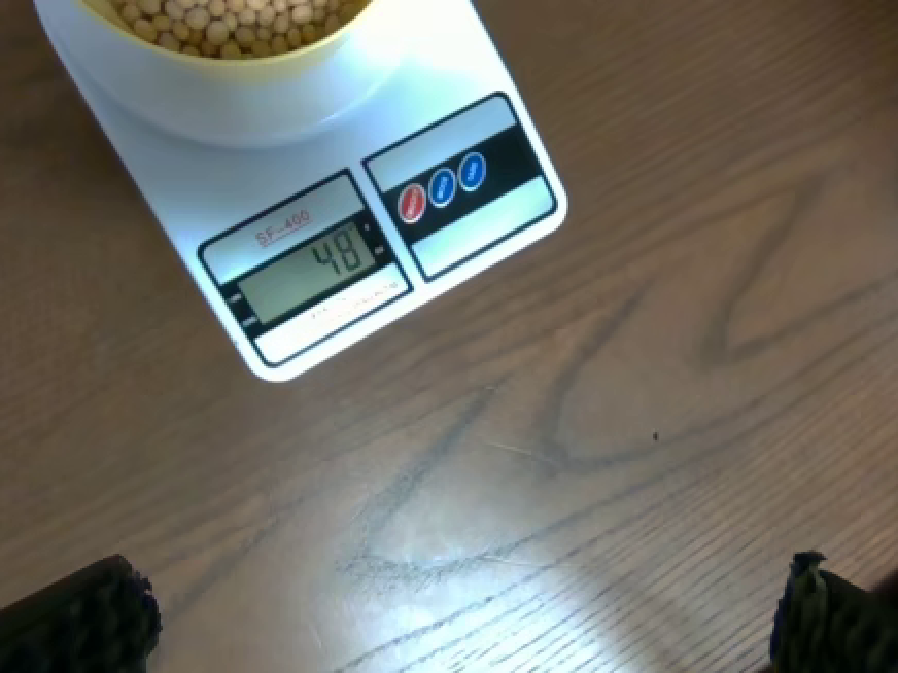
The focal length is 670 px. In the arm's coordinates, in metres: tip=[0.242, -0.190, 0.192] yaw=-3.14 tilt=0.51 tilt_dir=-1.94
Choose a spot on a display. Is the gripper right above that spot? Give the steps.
Display: at (334, 258)
Where the gripper would land: (374, 454)
Gap right in the picture ≈ -0.019 m
Gap up in the picture ≈ 0.081 m
Picture right, in the arm's axes = (cos(yaw), sin(yaw)) = (cos(-3.14), sin(-3.14)) = (-1.000, -0.002)
Picture up, in the arm's axes = (-sin(yaw), cos(yaw)) = (0.002, -1.000)
Move = gap right * picture right + gap up * picture up = -0.019 * (-1.000, -0.002) + 0.081 * (0.002, -1.000) = (0.019, -0.081) m
Goal = tip + move = (0.242, -0.190) + (0.019, -0.081) = (0.261, -0.271) m
Length of the move = sqrt(0.019^2 + (-0.081)^2) = 0.083 m
Lined up (within 0.02 m)? 0.083 >= 0.02, so no
